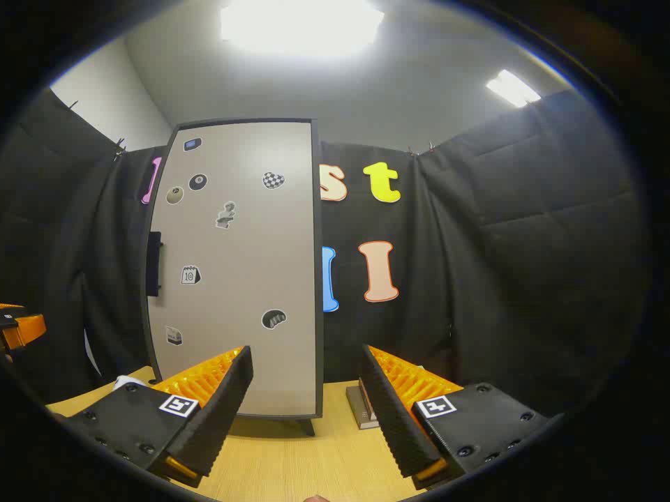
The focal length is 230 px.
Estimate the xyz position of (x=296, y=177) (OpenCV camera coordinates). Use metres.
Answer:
(-0.078, -0.175, 0.433)

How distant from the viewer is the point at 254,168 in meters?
0.424

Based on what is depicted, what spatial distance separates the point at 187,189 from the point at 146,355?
98.6 centimetres

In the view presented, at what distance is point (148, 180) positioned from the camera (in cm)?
84.0

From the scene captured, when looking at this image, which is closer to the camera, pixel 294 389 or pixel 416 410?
pixel 416 410

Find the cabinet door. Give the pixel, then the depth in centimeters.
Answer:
[240, 279], 38.5 centimeters

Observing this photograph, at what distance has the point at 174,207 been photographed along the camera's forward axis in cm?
38.0

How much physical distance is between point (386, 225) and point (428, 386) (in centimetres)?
95.8

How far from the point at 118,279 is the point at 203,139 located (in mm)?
899

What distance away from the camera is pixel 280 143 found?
0.443m

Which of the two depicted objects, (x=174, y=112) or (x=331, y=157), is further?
(x=174, y=112)

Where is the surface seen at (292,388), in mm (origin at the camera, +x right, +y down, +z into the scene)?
(-79, 322, 366)

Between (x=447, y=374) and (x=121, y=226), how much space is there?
5.748 feet

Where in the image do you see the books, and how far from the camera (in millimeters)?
[359,408], 514 millimeters

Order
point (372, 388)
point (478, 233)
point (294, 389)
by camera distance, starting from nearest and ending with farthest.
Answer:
point (372, 388) < point (294, 389) < point (478, 233)

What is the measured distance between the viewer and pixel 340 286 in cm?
93.3

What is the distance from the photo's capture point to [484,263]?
0.716 m

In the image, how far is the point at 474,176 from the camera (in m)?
0.755

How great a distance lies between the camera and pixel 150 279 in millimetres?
319
